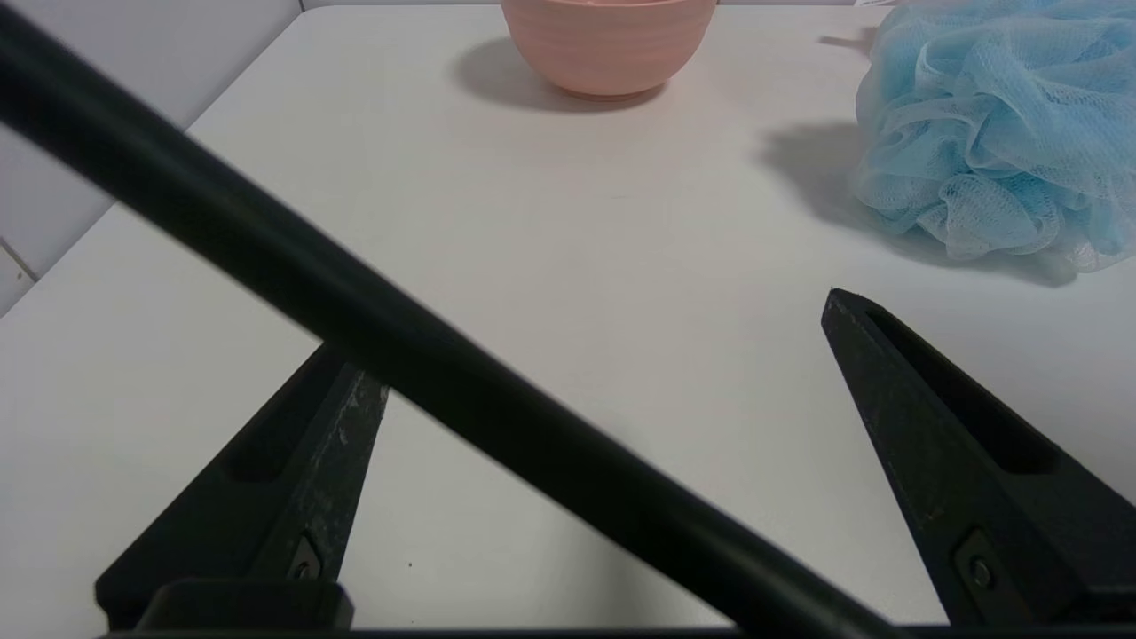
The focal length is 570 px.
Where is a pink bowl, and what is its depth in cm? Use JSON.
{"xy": [609, 47], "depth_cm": 33.7}
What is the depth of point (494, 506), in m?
0.186
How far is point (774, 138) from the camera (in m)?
0.360
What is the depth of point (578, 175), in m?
0.329
